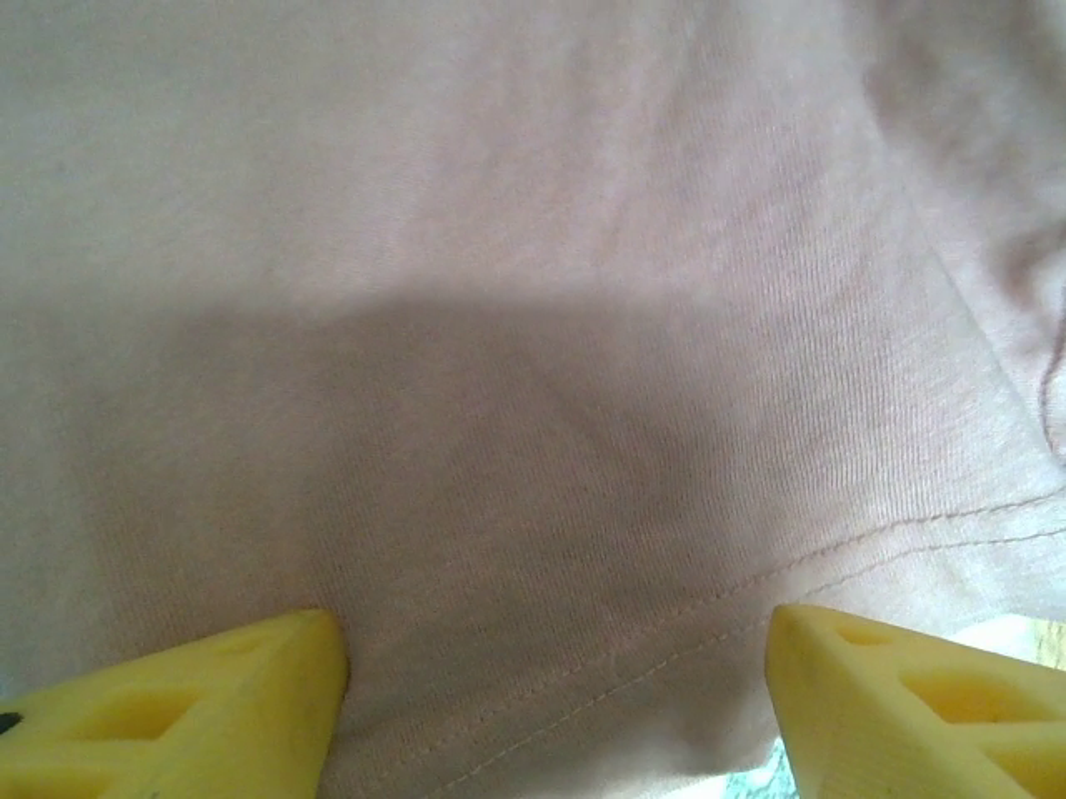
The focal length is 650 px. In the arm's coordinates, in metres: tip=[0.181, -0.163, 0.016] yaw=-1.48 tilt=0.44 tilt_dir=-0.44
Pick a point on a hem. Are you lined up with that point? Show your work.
Hem: at (633, 674)
Going straight down, the gripper lands at: (543, 624)
Offset right in the picture ≈ 0.013 m
Offset up in the picture ≈ -0.008 m
Picture right, in the arm's axes = (cos(yaw), sin(yaw)) = (cos(-1.48), sin(-1.48)) = (0.091, -0.996)
Picture up, in the arm's axes = (-sin(yaw), cos(yaw)) = (0.996, 0.091)
Move = offset right * picture right + offset up * picture up = 0.013 * (0.091, -0.996) + (-0.008) * (0.996, 0.091) = (-0.007, -0.014) m
Target = tip + move = (0.181, -0.163) + (-0.007, -0.014) = (0.174, -0.177) m
Length of the move = sqrt((-0.007)^2 + (-0.014)^2) = 0.016 m
Lined up (within 0.02 m)? 0.016 < 0.02, so yes
